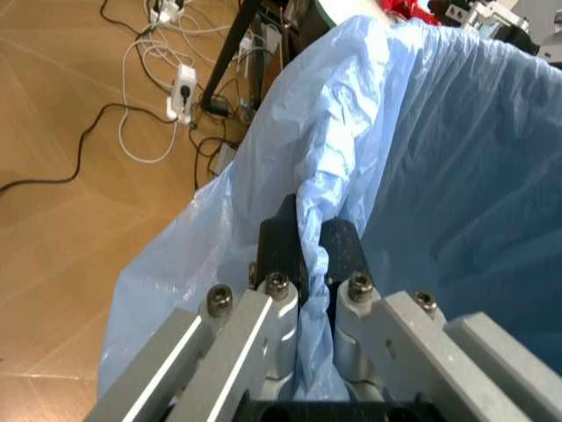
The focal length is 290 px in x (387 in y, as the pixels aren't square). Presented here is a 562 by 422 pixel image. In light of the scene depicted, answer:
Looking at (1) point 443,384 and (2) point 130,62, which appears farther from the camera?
(2) point 130,62

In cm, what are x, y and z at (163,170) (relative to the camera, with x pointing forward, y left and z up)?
(102.0, 41.5, 11.1)

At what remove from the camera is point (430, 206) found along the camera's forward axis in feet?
0.68

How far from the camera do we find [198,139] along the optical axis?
1.17m

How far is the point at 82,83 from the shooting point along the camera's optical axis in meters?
1.00

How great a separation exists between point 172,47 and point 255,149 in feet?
4.66

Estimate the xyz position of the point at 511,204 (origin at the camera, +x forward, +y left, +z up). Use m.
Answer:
(0.187, -0.155, 0.003)

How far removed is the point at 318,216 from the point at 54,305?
823 mm

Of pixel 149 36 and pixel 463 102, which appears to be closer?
pixel 463 102

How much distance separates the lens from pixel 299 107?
12.7 cm

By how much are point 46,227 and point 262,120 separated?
867 millimetres

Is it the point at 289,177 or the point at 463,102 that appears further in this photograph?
the point at 463,102

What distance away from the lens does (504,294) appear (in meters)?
0.20

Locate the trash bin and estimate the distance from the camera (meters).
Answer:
(421, 157), 0.191 meters

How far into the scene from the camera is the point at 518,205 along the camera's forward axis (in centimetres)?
18.6

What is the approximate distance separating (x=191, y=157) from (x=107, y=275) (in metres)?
0.46

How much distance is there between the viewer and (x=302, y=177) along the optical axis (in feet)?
0.38

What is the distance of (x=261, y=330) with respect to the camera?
7.7 cm
